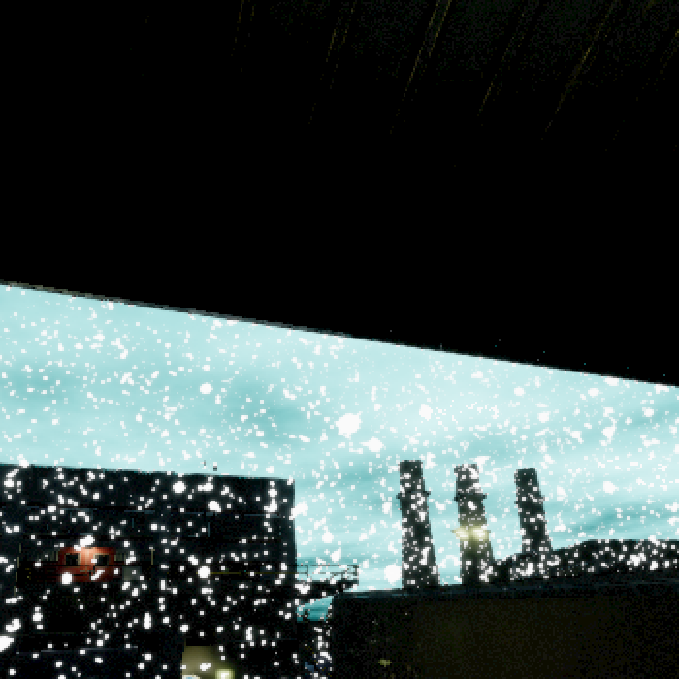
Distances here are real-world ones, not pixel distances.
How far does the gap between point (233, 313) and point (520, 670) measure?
5.58m

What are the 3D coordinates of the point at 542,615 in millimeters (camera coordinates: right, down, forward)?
(2348, 3208, 6689)

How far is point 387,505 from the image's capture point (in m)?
12.7

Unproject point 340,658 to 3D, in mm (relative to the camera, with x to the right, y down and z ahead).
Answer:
(20, 6579, 11921)

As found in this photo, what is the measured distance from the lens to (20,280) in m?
4.06

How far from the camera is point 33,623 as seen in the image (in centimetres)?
3263

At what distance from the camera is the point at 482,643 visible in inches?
301

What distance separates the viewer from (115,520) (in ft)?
121

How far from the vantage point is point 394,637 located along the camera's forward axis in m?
9.90

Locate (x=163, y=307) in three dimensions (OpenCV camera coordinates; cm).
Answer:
(-121, -19, 444)

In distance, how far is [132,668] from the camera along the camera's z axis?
87.5 feet

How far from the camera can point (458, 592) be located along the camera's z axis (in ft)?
27.3

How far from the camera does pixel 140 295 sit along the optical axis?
427 centimetres
